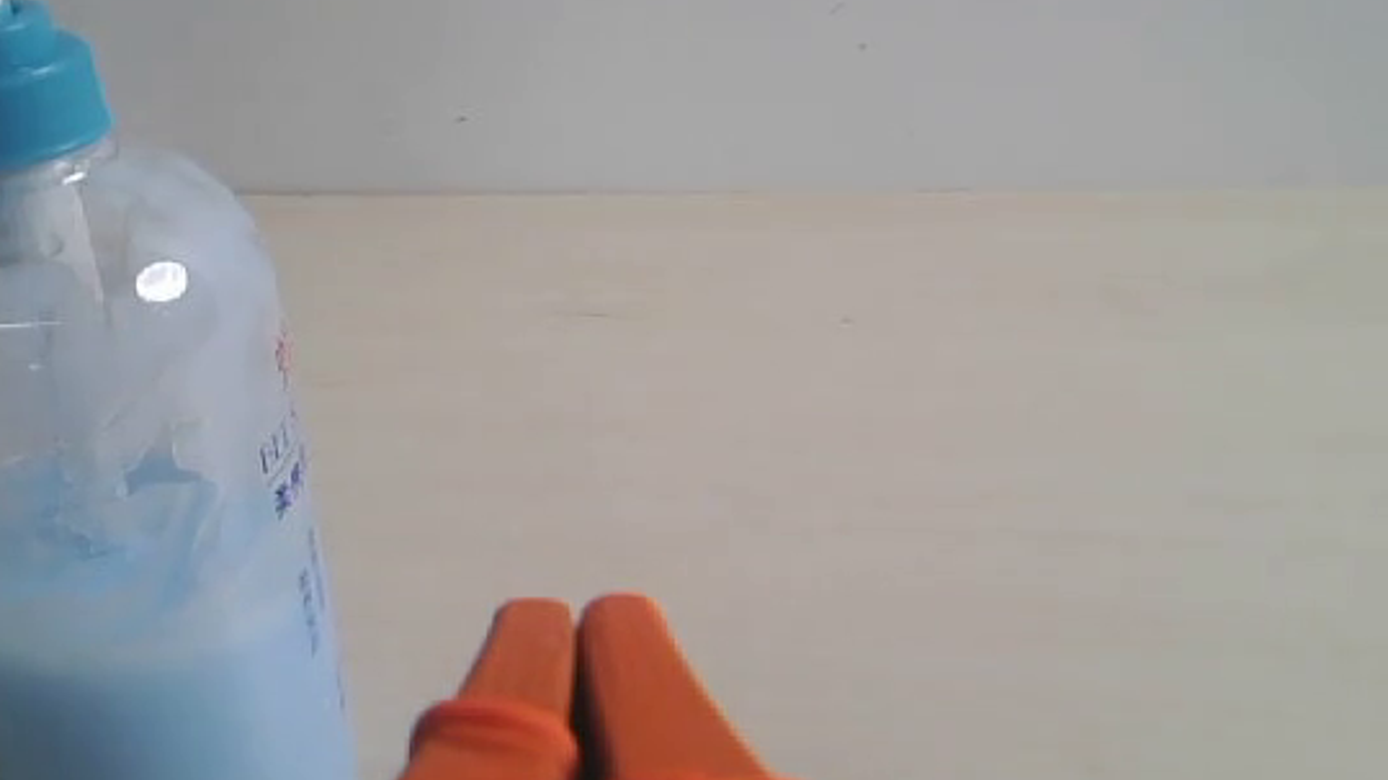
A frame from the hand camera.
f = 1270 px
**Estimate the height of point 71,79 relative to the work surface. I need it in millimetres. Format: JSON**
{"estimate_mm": 212}

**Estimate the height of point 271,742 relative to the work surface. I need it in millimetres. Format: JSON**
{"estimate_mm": 62}

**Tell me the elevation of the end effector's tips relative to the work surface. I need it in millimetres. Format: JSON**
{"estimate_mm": 196}

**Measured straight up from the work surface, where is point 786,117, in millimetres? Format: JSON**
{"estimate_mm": 45}

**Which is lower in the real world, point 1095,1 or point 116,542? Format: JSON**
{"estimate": "point 1095,1"}

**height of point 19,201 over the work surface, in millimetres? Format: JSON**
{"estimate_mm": 193}

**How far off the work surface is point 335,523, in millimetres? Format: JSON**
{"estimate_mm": 0}

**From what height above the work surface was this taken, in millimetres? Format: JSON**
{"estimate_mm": 285}

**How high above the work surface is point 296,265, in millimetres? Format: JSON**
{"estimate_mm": 0}

